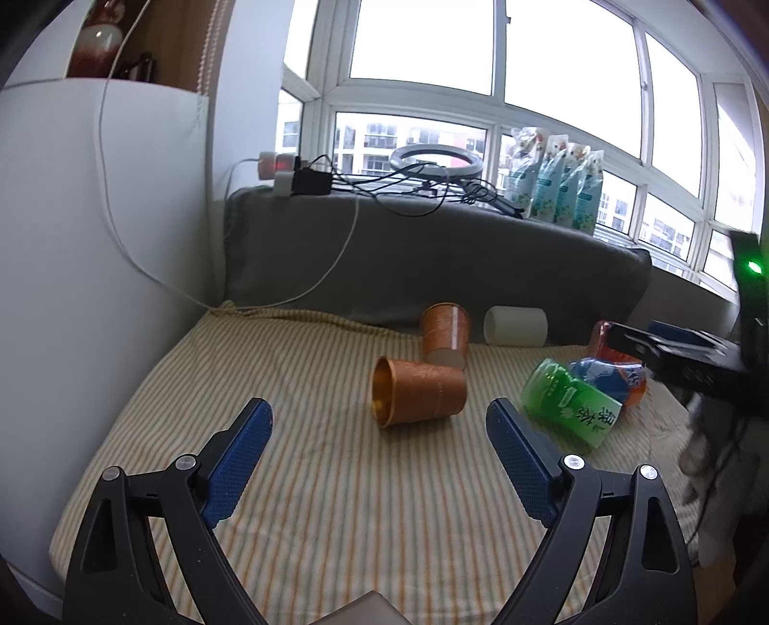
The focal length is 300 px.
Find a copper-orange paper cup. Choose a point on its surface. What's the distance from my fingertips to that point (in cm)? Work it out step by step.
Where the fingertips would meet: pixel (378, 397), depth ≈ 13.1 cm
Copper-orange paper cup: pixel (409, 391), depth ≈ 26.5 cm
Forward = object depth − fingertip depth = 26.5 − 13.1 = 13.4 cm
Right of the fingertips ≈ 2.8 cm
Down from the fingertips ≈ 3.1 cm
Total distance = √(forward² + right² + down²) = √(13.4² + 2.8² + 3.1²) = 14.0 cm
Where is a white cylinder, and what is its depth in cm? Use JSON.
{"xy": [508, 326], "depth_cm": 45.0}
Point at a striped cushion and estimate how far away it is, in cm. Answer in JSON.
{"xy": [345, 508], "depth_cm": 20.6}
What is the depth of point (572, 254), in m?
0.44
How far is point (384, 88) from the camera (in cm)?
91.9
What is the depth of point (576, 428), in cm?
25.8
